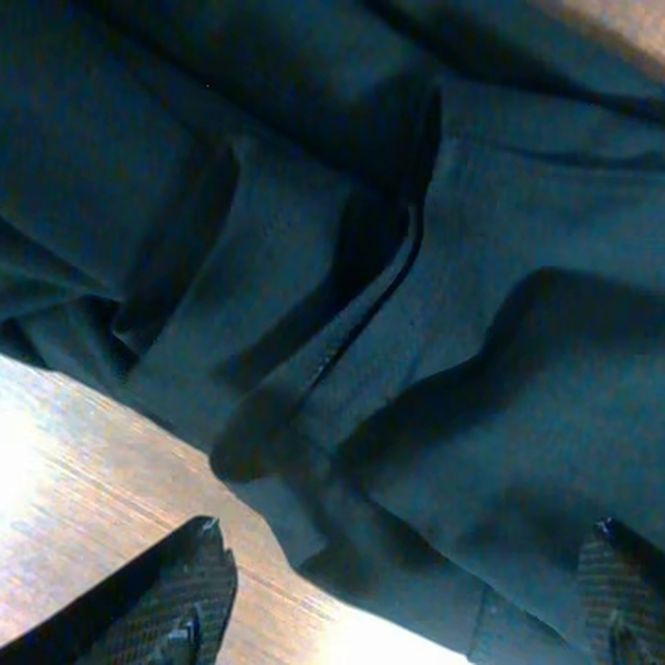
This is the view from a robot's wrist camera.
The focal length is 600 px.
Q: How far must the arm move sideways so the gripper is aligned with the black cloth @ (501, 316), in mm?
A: 23mm to the right
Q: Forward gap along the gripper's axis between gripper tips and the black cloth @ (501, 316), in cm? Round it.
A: 6cm
